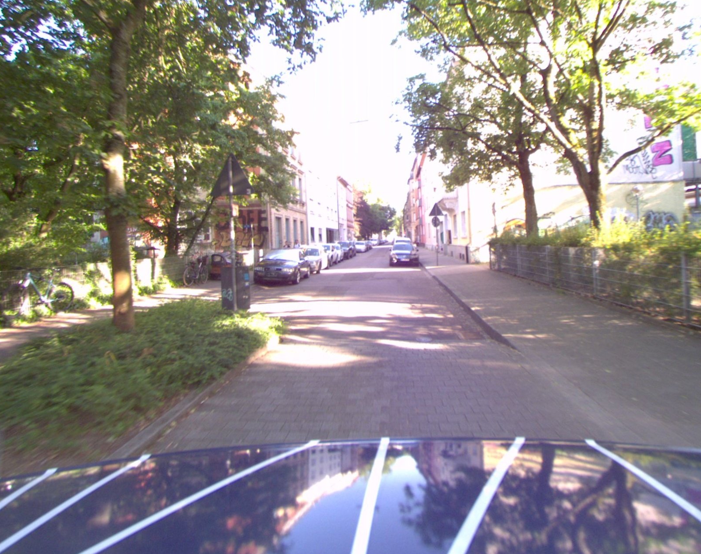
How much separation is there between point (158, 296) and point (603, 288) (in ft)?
42.4

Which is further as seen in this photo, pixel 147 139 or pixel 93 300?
pixel 93 300

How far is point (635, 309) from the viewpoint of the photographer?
703 centimetres

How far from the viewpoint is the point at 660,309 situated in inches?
270

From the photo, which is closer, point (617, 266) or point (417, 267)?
point (617, 266)

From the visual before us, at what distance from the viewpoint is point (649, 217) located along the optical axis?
1932 cm

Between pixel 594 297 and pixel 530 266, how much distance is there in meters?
4.66

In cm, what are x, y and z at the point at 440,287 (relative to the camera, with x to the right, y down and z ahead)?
(336, 35, 1435)

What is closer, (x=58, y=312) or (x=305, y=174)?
(x=58, y=312)

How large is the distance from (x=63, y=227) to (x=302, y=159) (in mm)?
24258

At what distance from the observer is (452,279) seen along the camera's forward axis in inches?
598

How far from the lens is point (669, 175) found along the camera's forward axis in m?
19.0

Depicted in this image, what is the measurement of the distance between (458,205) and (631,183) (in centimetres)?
944

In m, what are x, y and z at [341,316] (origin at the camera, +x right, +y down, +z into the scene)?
(-0.14, 0.90, 9.50)

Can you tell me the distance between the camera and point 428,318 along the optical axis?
29.6 feet

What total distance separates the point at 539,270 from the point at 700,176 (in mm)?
16448

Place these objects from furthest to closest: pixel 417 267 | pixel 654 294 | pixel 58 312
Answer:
pixel 417 267
pixel 58 312
pixel 654 294

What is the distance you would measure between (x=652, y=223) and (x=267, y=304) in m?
19.8

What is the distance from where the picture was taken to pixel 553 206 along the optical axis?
19827 mm

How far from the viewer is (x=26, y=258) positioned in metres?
10.1

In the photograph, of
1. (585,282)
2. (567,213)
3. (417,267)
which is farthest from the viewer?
(417,267)

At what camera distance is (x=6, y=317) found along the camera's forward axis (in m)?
9.51

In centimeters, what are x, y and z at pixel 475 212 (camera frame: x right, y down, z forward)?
(674, -341, 2039)
